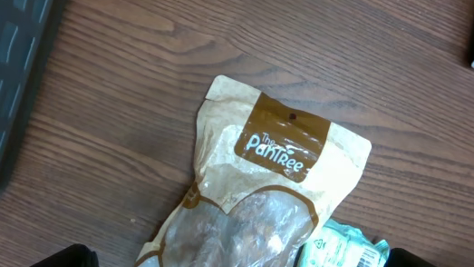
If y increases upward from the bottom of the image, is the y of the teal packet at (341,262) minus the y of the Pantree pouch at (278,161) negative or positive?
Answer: Negative
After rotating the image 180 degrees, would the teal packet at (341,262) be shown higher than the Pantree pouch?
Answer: Yes
